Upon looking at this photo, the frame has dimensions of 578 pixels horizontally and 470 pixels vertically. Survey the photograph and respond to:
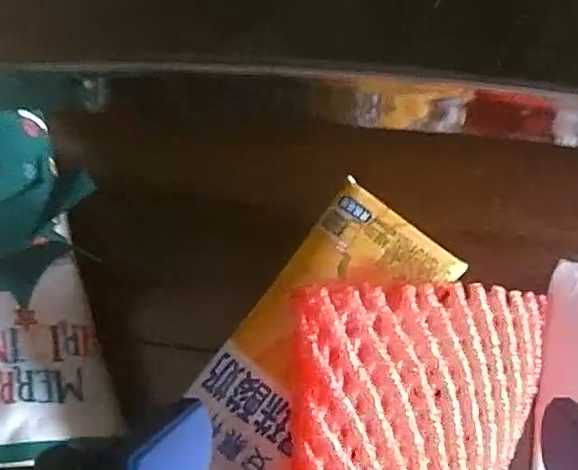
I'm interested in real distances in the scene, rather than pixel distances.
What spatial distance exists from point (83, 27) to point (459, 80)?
0.317 feet

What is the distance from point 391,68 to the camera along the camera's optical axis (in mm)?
156

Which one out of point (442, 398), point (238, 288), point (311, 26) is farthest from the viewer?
point (238, 288)

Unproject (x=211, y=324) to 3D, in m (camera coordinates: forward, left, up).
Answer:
(0.242, 0.028, -0.032)

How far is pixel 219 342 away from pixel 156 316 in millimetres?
26

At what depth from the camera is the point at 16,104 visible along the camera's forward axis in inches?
8.00

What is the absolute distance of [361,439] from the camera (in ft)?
0.60

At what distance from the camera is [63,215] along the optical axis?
25.0 cm

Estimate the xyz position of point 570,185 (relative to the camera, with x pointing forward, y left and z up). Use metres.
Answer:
(0.233, -0.103, 0.019)

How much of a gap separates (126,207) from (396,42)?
0.14 meters

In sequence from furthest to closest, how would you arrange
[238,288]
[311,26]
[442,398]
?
[238,288]
[442,398]
[311,26]

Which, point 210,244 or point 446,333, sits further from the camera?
point 210,244

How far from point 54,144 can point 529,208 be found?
0.18 meters

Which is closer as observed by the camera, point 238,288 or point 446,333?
point 446,333

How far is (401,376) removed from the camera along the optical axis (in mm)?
184

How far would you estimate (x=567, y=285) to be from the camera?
219 mm

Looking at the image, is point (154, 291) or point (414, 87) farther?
point (154, 291)

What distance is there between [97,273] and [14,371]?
0.05m

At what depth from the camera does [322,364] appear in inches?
7.24

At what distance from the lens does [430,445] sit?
0.19m

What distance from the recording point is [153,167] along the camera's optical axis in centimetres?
25.3

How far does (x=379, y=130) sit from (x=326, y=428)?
0.11 m

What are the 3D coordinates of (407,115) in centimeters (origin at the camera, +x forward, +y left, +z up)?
(17.7, -3.2, 3.2)
